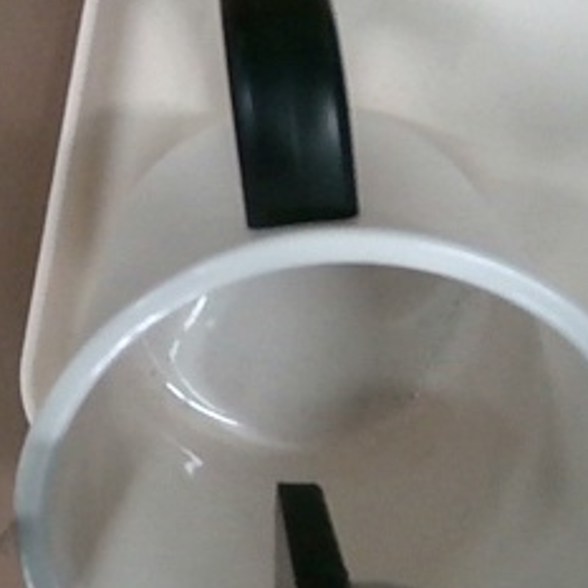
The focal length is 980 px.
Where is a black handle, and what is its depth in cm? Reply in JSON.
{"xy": [283, 82], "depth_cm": 13.4}
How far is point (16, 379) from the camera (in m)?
0.236
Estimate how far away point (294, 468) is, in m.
0.223
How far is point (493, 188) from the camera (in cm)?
21.4
